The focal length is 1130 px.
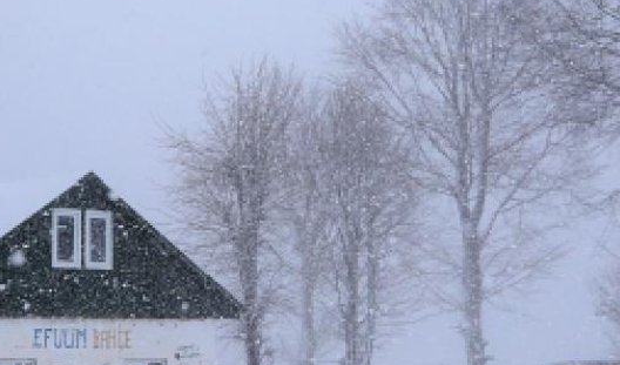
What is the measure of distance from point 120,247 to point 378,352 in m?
27.7

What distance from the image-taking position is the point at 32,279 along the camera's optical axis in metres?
22.4

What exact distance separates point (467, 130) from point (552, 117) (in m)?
9.89

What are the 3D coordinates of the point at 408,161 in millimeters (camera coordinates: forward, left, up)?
(36545, -3106, 671)

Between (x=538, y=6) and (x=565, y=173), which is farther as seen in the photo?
(x=565, y=173)

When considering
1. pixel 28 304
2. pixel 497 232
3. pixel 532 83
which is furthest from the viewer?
pixel 497 232

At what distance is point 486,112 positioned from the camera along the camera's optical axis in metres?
35.3

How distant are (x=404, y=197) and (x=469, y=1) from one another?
24.5 feet

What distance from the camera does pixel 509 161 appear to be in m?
35.4

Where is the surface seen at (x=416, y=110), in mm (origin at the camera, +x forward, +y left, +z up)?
(35960, -3308, 2244)

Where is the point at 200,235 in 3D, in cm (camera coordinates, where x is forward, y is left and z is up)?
(3795, 371, -178)

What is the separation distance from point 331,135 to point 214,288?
14422mm

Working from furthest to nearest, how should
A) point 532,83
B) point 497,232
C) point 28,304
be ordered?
point 497,232 > point 532,83 > point 28,304

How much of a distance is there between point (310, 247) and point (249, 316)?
610 cm

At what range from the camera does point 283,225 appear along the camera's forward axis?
4160 centimetres

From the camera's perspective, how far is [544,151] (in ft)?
115

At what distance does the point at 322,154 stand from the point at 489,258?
665 cm

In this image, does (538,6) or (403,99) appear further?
(403,99)

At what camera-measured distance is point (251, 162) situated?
37401mm

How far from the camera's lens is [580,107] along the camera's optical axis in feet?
81.5

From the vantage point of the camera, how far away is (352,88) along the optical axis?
37617 millimetres

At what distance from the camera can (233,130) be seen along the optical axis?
124ft

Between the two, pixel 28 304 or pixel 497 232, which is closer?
pixel 28 304
